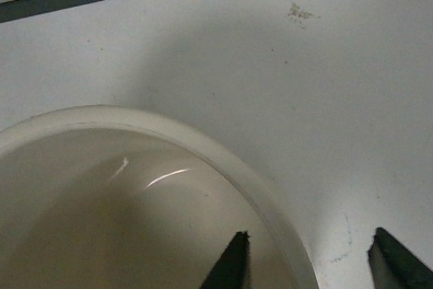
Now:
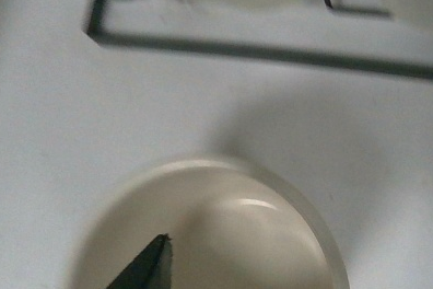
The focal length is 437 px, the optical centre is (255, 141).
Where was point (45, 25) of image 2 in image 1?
out of view
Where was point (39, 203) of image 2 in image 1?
out of view
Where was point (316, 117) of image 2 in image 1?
out of view
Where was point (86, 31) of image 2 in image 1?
out of view
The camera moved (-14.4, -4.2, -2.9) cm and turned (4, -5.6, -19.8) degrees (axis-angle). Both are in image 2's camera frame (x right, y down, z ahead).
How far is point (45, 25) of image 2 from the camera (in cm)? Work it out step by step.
Same point in image 1: out of view, so can't triangulate
Depth by eye ≈ 27.7 cm
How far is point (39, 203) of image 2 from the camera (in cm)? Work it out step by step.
Same point in image 1: out of view, so can't triangulate
Depth by eye ≈ 25.1 cm
